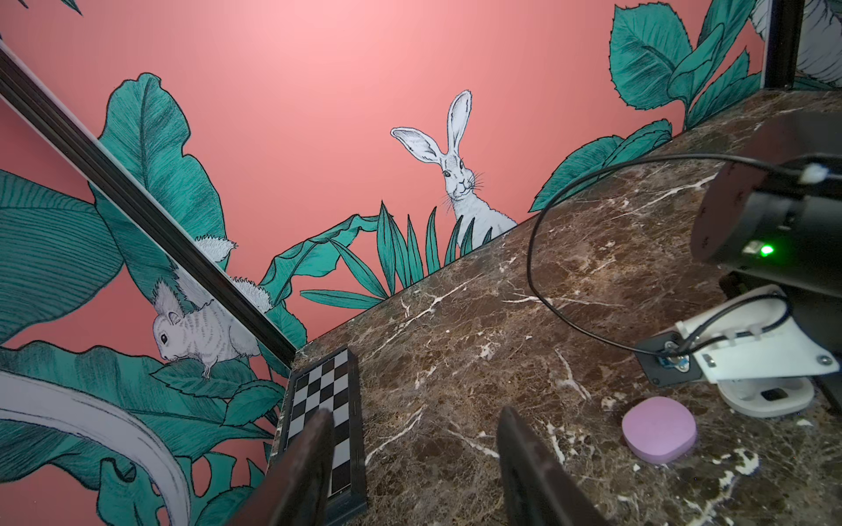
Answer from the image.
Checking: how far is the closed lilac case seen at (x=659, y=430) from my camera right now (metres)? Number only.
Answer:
0.267
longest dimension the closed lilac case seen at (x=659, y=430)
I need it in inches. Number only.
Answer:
2.5
